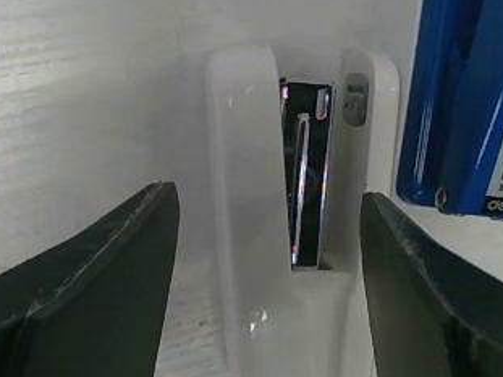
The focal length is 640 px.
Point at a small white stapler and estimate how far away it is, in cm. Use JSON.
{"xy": [291, 237], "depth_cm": 17.1}
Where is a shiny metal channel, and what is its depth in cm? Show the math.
Position in the image: (309, 172)
Edge pixels: (306, 83), (306, 267)
Apparent size = 267 − 83 = 184 px
Actual size ≈ 5.0 cm
Distance from the camera = focal length × actual size / apparent size = 640 × 5.0 / 184 = 17.4 cm
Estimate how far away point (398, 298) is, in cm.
9.4
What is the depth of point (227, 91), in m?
0.16
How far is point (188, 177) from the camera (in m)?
0.19
